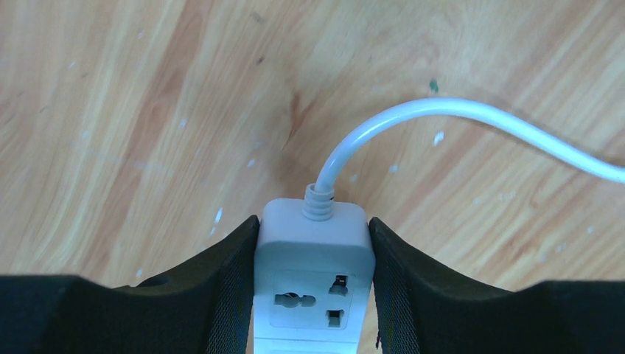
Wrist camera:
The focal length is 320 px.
Point (x=226, y=203) — depth?
(a) 8.6 cm (b) 17.8 cm
b
Which is closer to the camera if you compare point (x=35, y=220) and point (x=336, y=286)?
(a) point (x=35, y=220) (b) point (x=336, y=286)
b
Pick the nearer of point (x=600, y=32) and point (x=135, y=208).
(a) point (x=600, y=32) (b) point (x=135, y=208)
a
Tell me the distance from the viewpoint to point (x=129, y=267).
(a) 77.7 cm (b) 19.9 cm (c) 39.4 cm
b
camera to point (x=99, y=161) distance pls
(a) 37.4 cm (b) 17.6 cm
b
how far between point (x=600, y=32) and point (x=135, y=208)
(a) 17.3 cm (b) 24.7 cm
b
